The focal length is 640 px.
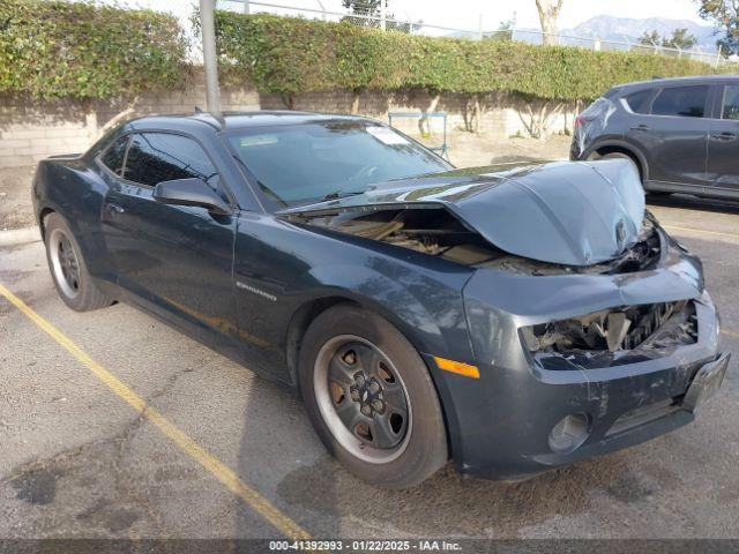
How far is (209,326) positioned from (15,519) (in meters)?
1.30

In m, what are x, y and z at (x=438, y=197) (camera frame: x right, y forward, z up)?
(0.29, 2.66, 0.33)

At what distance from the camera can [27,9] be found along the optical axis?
895cm

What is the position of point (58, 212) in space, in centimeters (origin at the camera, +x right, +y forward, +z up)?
(-239, 489, 49)

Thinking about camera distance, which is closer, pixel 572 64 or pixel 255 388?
pixel 255 388

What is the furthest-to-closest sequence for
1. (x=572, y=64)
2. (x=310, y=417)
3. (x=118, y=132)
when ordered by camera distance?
(x=572, y=64)
(x=118, y=132)
(x=310, y=417)

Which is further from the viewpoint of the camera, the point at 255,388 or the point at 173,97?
the point at 173,97

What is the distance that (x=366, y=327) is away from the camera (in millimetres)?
2582

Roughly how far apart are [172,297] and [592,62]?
18.4 meters

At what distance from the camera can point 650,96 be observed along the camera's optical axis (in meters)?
8.72

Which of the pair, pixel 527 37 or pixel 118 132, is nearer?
pixel 118 132

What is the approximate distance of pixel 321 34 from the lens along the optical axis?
12625 mm

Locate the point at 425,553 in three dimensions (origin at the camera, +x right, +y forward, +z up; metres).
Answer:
(0.21, 2.38, -1.03)

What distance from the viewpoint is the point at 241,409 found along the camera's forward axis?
3.48 metres

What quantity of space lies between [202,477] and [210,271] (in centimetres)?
107

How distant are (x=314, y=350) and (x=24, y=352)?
2.53 meters

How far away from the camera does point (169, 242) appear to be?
3666mm

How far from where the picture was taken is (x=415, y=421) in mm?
2492

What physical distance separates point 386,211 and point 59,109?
9840mm

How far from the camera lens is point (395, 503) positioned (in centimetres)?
267

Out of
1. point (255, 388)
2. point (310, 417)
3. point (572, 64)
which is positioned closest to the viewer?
point (310, 417)

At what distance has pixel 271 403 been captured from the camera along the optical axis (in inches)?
139

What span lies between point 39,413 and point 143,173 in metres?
1.60
